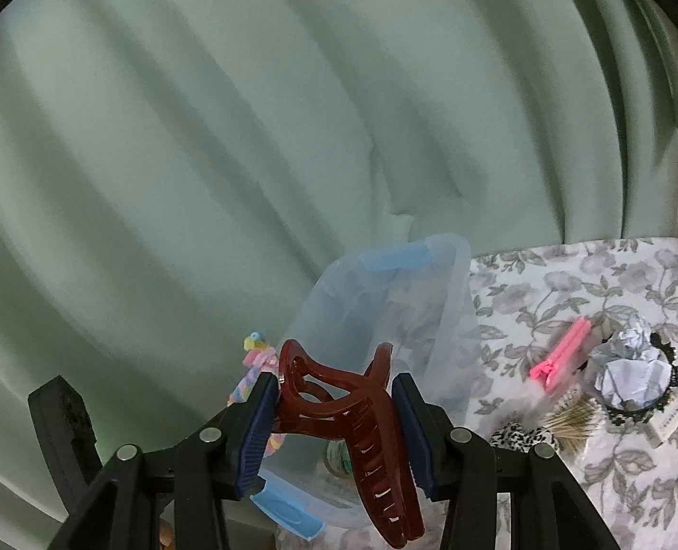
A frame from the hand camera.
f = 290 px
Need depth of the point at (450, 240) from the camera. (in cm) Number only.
31.0

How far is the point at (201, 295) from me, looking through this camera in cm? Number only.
39.7

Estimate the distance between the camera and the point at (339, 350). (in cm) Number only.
41.5

